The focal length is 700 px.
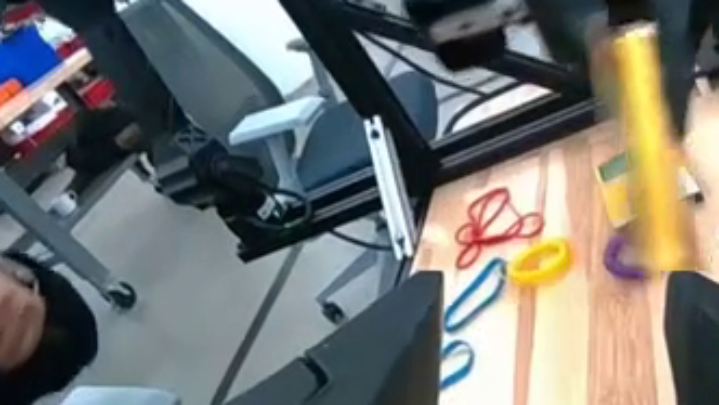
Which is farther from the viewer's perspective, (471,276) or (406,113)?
(406,113)

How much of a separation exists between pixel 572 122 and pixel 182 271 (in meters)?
2.965

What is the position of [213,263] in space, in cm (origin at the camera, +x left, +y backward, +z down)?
(63.5, -333.7, 27.0)

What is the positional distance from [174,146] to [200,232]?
295.7 cm

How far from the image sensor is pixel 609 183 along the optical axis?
58.2cm

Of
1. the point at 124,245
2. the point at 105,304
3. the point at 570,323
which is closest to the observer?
the point at 570,323

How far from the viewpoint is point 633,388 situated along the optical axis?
0.417 metres

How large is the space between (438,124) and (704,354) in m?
0.775

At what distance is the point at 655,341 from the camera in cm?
43.3

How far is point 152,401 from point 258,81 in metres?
1.425

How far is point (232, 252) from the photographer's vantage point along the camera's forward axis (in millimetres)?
3295

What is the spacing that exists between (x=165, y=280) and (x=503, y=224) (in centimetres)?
305.6

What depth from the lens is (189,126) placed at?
0.871m

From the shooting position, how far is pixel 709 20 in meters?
0.256

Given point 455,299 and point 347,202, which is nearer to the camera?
point 455,299

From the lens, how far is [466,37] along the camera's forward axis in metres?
0.317

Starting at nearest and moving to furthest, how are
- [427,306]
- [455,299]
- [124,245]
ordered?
[427,306] < [455,299] < [124,245]

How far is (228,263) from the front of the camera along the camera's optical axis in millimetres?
3237

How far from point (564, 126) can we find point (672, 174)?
529 millimetres

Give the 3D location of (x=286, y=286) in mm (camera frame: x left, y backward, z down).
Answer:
(255, -2717, 313)

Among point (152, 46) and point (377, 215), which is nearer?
point (377, 215)

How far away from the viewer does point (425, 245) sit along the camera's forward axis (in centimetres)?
70.1

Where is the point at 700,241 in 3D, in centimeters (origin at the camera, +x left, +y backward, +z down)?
(-24.5, -47.2, 2.9)
